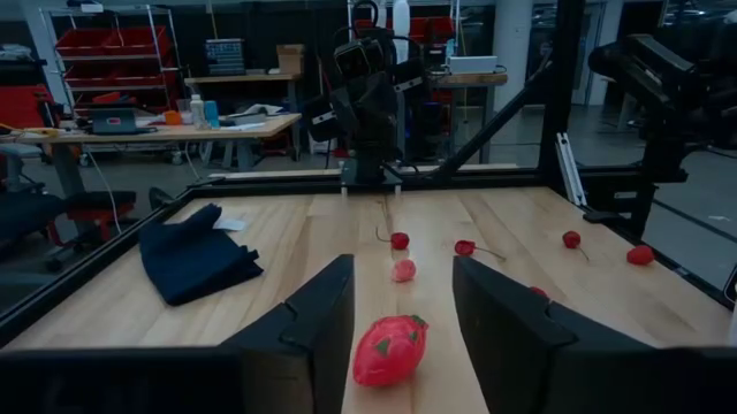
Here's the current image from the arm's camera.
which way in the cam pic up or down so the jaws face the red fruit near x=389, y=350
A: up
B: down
B
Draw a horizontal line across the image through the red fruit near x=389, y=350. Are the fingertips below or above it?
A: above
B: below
A
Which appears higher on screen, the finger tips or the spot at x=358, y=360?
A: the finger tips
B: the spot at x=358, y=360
A
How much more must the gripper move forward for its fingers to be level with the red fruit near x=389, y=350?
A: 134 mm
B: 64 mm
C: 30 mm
A
